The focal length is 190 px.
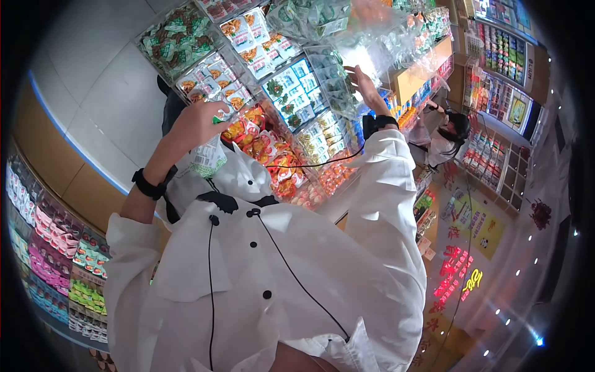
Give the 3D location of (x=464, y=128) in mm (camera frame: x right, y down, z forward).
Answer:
(1251, -426, 934)

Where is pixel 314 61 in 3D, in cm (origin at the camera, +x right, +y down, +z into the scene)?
(6.7, -42.1, 54.0)

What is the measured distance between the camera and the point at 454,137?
3.419 ft

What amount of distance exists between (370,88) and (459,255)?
4.377 metres

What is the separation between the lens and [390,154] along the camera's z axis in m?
0.351

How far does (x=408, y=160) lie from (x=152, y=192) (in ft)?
1.612

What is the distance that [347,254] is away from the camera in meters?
0.276

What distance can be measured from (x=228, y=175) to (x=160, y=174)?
15.7 cm

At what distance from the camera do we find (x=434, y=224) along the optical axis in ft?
7.421

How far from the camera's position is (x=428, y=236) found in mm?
2262

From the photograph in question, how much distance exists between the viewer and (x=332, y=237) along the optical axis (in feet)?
1.047

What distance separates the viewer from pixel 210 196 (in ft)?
1.018

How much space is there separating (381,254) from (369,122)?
1.117ft

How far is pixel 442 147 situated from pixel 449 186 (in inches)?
64.89

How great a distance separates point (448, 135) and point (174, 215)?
1.717 metres

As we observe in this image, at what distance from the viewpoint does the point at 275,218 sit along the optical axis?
359 millimetres

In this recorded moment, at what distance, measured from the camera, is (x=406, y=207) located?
0.291 metres

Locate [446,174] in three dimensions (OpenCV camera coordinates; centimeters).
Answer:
(239.5, -17.9, 229.8)
